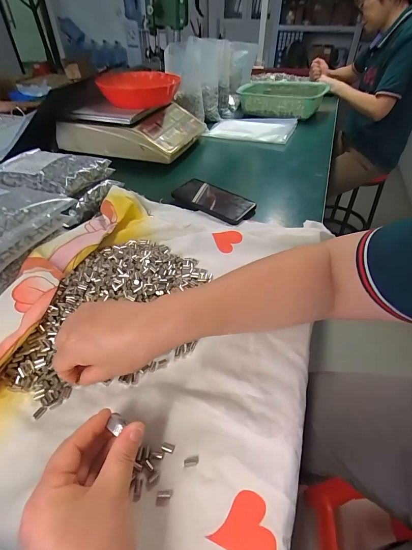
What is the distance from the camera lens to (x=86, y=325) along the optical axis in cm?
25.8

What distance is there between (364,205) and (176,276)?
1.569 m

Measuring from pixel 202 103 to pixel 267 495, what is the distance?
3.250 feet

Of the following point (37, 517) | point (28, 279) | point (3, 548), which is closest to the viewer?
point (37, 517)

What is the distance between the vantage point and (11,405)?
11.54 inches

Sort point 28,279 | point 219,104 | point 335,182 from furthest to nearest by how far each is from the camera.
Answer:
point 335,182 → point 219,104 → point 28,279

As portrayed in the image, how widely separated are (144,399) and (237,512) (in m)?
0.123

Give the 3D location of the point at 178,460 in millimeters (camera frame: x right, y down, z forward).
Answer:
(-24, 162, 257)

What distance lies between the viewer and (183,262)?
1.460 feet

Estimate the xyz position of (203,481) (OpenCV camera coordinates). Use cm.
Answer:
(-0.2, 17.3, 24.5)

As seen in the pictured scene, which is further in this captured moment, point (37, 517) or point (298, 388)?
point (298, 388)

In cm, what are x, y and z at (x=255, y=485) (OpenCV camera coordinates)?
(4.1, 17.4, 24.2)

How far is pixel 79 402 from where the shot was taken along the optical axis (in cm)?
29.6

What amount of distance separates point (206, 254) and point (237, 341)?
0.170 meters

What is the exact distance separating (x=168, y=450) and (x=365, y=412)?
31.4 centimetres

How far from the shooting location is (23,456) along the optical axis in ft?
0.853

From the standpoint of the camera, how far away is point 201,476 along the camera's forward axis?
248 mm

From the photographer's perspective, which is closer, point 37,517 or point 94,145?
point 37,517

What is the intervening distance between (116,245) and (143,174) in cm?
35.9

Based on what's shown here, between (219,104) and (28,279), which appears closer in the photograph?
(28,279)

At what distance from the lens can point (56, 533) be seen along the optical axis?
0.170 m

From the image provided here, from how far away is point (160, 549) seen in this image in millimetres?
215

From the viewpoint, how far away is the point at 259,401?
294 mm
